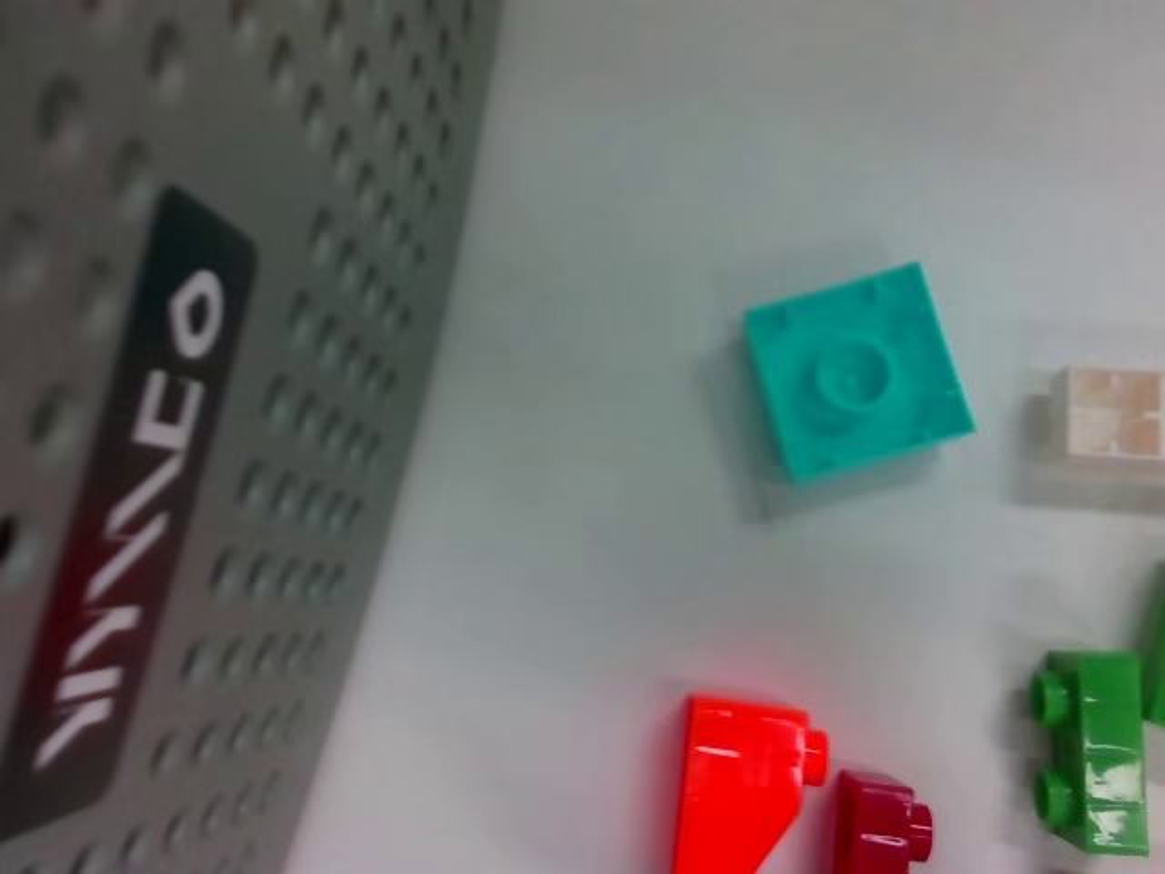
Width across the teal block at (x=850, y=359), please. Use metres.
0.032 meters
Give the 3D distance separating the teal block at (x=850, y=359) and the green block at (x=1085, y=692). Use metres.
0.066 meters
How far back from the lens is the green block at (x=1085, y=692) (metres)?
0.179 meters
